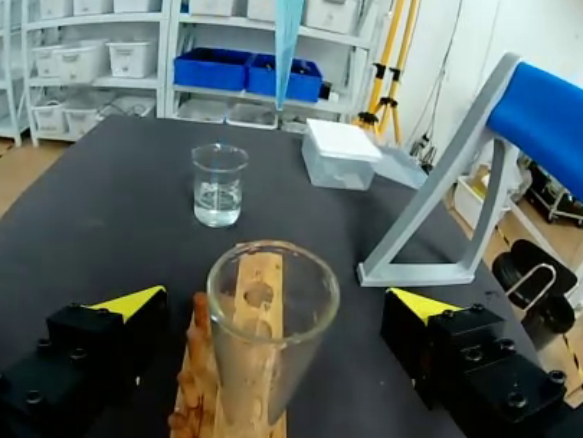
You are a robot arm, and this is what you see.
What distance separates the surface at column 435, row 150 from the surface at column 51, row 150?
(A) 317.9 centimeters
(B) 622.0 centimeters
A
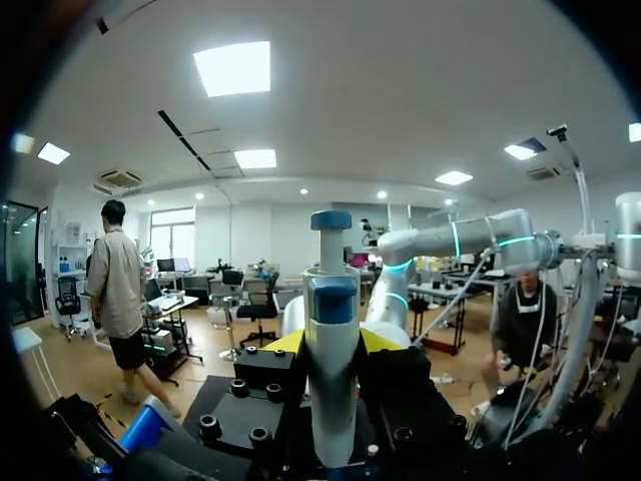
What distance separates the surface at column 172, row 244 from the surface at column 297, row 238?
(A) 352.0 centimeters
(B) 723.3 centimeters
A
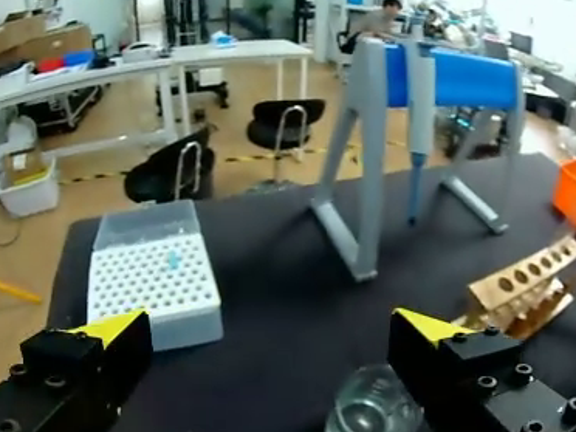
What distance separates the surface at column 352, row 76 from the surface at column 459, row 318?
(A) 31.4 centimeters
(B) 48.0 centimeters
A
